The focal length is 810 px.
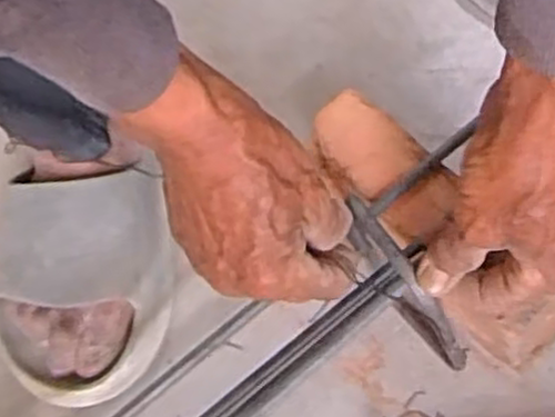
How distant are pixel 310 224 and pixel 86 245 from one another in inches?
8.37

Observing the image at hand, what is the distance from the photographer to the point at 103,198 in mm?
567

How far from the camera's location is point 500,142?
12.92 inches

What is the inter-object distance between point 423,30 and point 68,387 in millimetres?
364

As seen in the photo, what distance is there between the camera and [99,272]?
56.3 centimetres

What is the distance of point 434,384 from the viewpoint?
51.3 centimetres

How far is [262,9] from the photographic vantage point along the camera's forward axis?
690mm

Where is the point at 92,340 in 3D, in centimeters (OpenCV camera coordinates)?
(-11.5, 8.6, 56.8)

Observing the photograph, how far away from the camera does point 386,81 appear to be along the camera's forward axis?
62.8 centimetres

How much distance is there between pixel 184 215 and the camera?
0.403m

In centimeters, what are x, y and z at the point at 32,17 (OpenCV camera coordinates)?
(-7.9, -6.4, 29.4)

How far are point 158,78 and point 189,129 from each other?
0.032m

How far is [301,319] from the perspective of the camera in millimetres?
556

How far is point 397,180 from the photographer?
477 millimetres

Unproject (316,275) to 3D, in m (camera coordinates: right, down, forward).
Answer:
(0.021, 0.033, 0.405)
